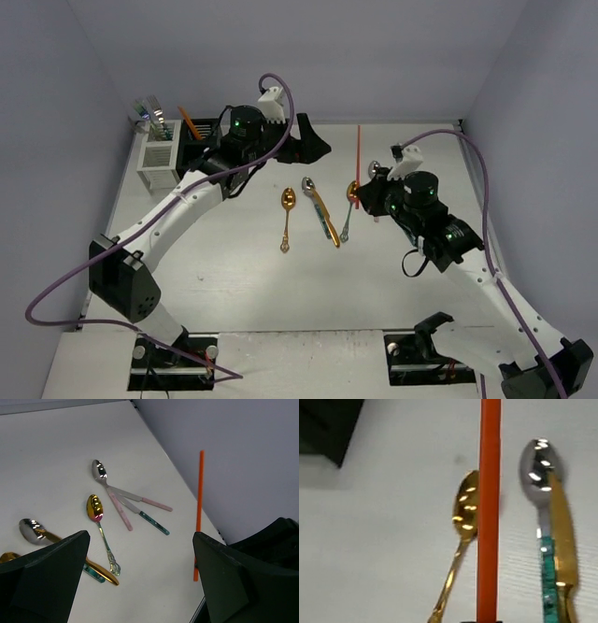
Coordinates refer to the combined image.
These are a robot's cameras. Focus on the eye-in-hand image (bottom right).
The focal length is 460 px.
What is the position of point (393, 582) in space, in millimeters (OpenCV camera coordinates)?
(-57, 75, 480)

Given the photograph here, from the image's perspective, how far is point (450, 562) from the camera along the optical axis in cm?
45.9

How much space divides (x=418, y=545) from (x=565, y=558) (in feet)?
0.523

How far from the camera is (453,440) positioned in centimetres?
52.2

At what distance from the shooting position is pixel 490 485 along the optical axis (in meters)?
0.130

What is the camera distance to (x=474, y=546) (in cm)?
45.4

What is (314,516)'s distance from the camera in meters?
0.574

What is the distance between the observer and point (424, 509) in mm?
501

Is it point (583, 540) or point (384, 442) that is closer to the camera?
point (583, 540)

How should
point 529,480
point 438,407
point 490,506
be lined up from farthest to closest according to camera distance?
1. point 438,407
2. point 529,480
3. point 490,506

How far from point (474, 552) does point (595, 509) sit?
0.398 feet

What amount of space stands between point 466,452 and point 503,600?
6.80 inches

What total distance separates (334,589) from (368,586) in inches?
1.78

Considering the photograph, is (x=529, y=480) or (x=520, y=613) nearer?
(x=520, y=613)

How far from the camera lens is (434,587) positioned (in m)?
0.455

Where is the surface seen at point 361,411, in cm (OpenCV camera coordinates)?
(-10.9, -12.4, 61.2)

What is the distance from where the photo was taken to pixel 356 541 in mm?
526
